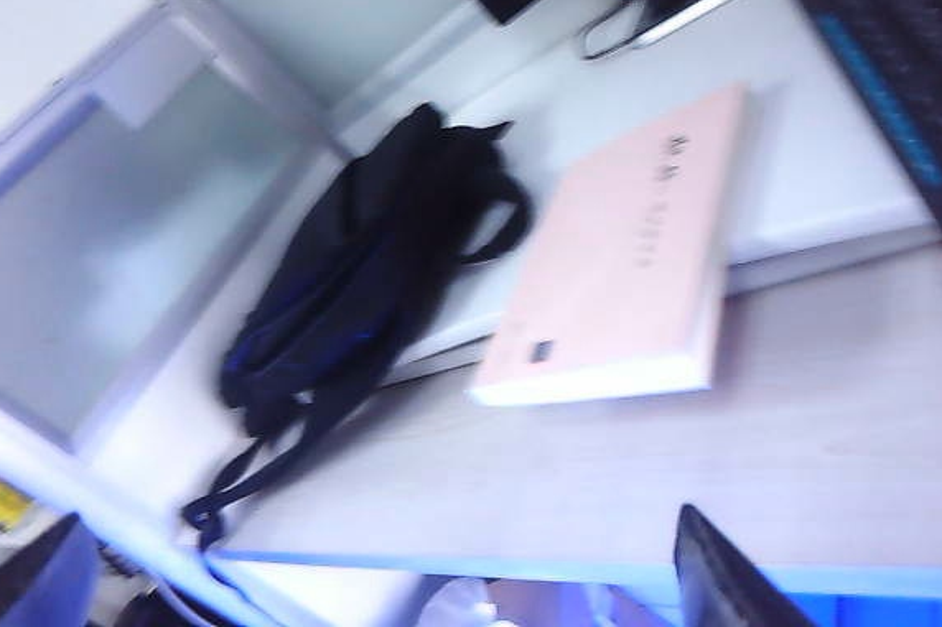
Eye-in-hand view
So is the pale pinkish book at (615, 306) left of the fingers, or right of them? Right!
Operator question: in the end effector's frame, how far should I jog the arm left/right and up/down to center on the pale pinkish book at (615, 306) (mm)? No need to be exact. It's 91 millimeters to the right and 173 millimeters down in the gripper's frame.
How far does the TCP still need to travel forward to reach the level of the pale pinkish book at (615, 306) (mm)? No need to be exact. Close to 273 millimeters.
